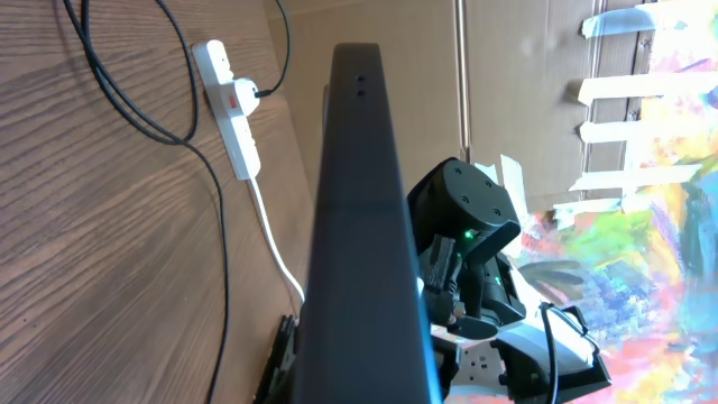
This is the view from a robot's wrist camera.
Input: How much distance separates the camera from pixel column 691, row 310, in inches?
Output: It's about 45.5 inches away.
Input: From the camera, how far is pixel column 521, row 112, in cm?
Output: That's 90.9 centimetres.
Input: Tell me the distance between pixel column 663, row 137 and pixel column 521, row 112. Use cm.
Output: It comes to 38.2 centimetres.
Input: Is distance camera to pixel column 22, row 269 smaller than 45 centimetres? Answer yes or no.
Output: yes
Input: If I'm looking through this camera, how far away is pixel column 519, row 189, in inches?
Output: 39.6 inches.
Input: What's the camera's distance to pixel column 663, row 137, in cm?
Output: 92.7 centimetres, roughly.
